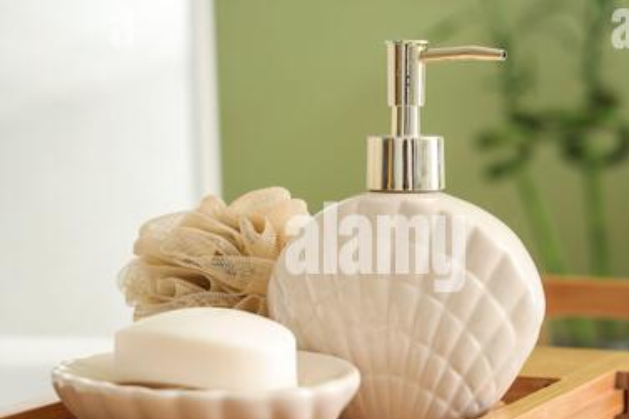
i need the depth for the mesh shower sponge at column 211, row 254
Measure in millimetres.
about 937 millimetres
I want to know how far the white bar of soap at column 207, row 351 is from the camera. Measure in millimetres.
about 775 millimetres
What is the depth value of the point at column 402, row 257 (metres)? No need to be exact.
about 0.85 metres
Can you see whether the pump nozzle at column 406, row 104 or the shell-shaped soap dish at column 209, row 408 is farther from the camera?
the pump nozzle
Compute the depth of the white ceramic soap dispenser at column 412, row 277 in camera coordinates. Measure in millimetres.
about 850 millimetres
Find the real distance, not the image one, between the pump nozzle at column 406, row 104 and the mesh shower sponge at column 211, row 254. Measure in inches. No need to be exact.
about 5 inches
